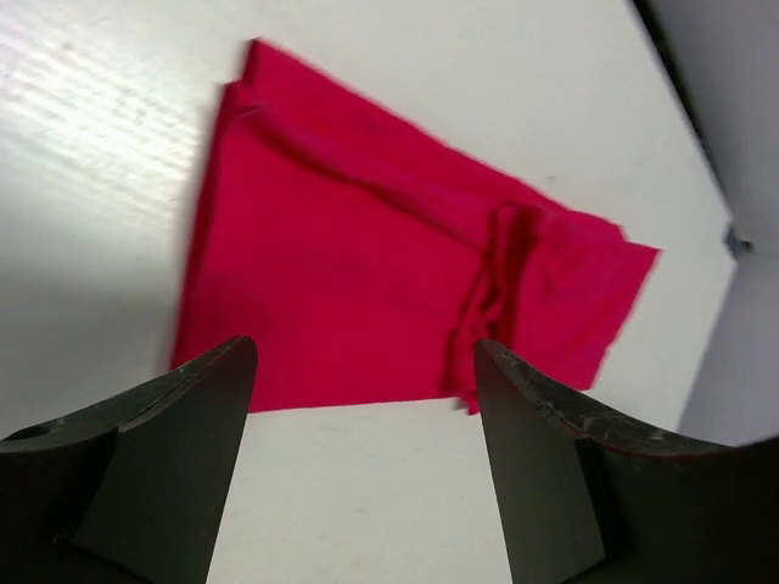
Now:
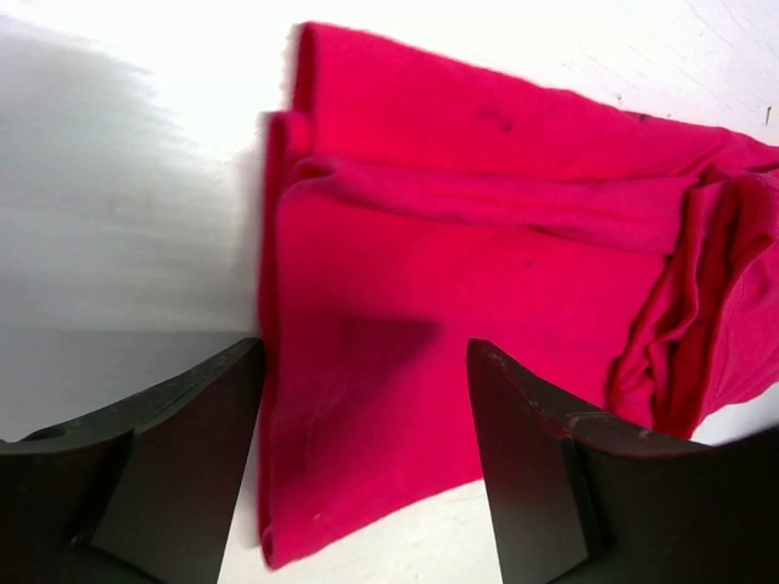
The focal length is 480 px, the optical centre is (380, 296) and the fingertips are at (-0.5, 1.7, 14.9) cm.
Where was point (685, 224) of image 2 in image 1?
[494, 232]
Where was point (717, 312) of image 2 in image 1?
[517, 298]
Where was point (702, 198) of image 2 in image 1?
[505, 216]
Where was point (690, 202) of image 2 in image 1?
[497, 217]
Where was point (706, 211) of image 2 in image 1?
[507, 225]
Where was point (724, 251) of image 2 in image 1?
[521, 255]
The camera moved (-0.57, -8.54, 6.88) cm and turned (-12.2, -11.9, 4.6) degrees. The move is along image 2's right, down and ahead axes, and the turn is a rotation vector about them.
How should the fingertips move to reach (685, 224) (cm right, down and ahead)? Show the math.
In image 1: (494, 232)
Lens distortion: small
Without the rotation = (494, 232) rotated by (12.2, 11.9, -4.6) degrees = (606, 99)
Parallax in y = 99 - 224 = -125 px
Pixels from centre = 99 - 296 = -197 px
Depth = (focal length × move down - pixels from centre × move ahead) / parallax = (480 × (-8.54) - (-197) × 6.88) / (-125) = (-4099.2 - (-1355.36)) / (-125) = -2743.84 / (-125) = 22.0 cm
Right of the camera ≈ 14.2 cm
Down from the camera ≈ -3.3 cm
From the fingertips = (right, down, depth) - fingertips = (14.2, -3.3, 22.0) - (-0.5, 1.7, 14.9) = (14.7, -5.0, 7.1) cm
If I closed now, would that point be between the fingertips? no
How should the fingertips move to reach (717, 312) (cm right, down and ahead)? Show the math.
In image 1: (517, 298)
Lens distortion: small
Without the rotation = (517, 298) rotated by (12.2, 11.9, -4.6) degrees = (634, 173)
Parallax in y = 173 - 312 = -139 px
Pixels from centre = 173 - 296 = -123 px
Depth = (focal length × move down - pixels from centre × move ahead) / parallax = (480 × (-8.54) - (-123) × 6.88) / (-139) = (-4099.2 - (-846.24)) / (-139) = -3252.96 / (-139) = 23.4 cm
Right of the camera ≈ 16.7 cm
Down from the camera ≈ 0.8 cm
From the fingertips = (right, down, depth) - fingertips = (16.7, 0.8, 23.4) - (-0.5, 1.7, 14.9) = (17.2, -0.9, 8.5) cm
If I closed now, would that point be between the fingertips? no
